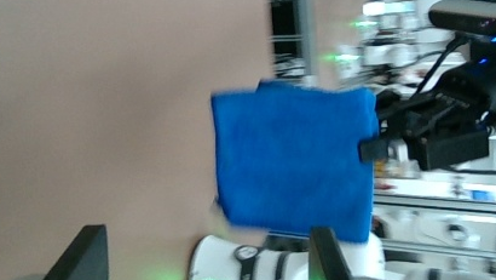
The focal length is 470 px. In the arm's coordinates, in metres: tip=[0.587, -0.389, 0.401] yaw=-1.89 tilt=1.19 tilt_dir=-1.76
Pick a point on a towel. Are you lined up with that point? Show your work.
Towel: pixel (294, 175)
Spot straight below the gripper: left of the picture
Gap right in the picture ≈ 0.283 m
Gap up in the picture ≈ -0.014 m
Picture right, in the arm's axes = (cos(yaw), sin(yaw)) = (cos(-1.89), sin(-1.89)) = (-0.314, -0.949)
Picture up, in the arm's axes = (-sin(yaw), cos(yaw)) = (0.949, -0.314)
Move = gap right × picture right + gap up × picture up = 0.283 × (-0.314, -0.949) + (-0.014) × (0.949, -0.314) = (-0.102, -0.264) m
Goal = tip + move = (0.587, -0.389) + (-0.102, -0.264) = (0.485, -0.653) m
Distance to move = √((-0.102)² + (-0.264)²) = 0.283 m
Lined up (within 0.02 m)? 0.283 ≥ 0.02, so no
